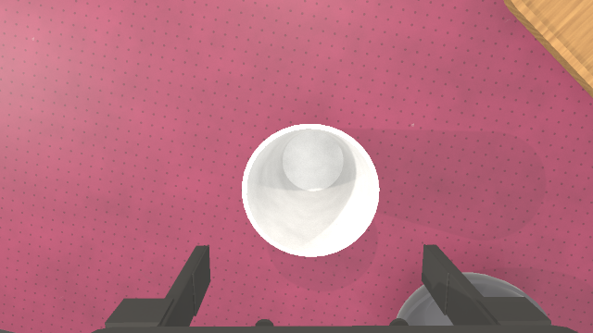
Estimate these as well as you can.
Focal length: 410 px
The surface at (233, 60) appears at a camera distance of 0.354 m.
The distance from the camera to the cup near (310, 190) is 0.367 m.
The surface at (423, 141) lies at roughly 0.358 m from the camera.
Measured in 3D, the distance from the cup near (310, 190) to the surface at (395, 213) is 0.080 m.
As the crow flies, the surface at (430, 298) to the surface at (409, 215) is 0.083 m.
